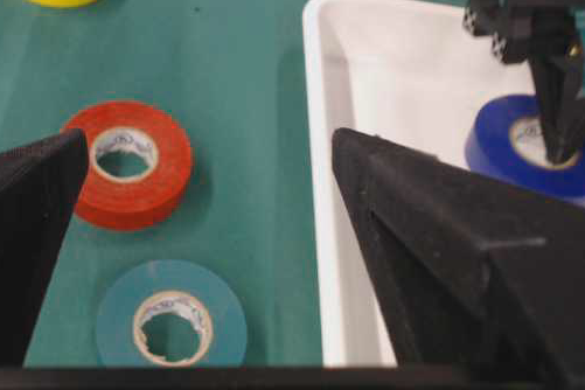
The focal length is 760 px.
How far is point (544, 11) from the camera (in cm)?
33.7
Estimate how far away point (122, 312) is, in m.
0.343
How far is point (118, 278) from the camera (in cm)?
36.8
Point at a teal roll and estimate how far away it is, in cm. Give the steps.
Pixel: (168, 320)
Edges: (97, 312), (244, 312)
Apparent span = 244 - 97 = 147 px
Physical span ≈ 6.8 cm
Depth = focal length × physical span / apparent span = 760 × 6.8 / 147 = 35.2 cm
